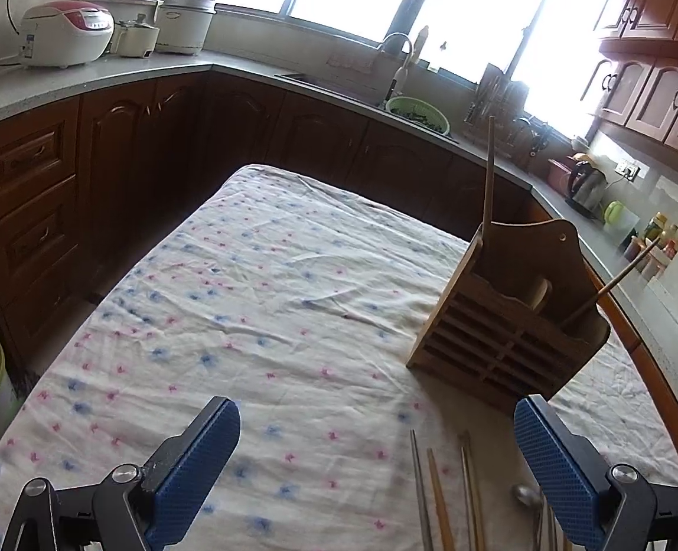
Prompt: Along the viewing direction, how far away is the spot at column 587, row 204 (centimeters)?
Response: 133.6 cm.

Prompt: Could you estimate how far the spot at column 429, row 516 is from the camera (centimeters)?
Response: 21.4 cm.

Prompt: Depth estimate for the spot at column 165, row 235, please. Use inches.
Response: 62.4 in.

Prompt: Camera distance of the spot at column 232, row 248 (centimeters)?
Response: 39.8 cm.

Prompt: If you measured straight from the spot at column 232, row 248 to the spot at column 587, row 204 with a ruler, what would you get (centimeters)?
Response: 157.0 cm.

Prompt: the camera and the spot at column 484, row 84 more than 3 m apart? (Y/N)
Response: N.

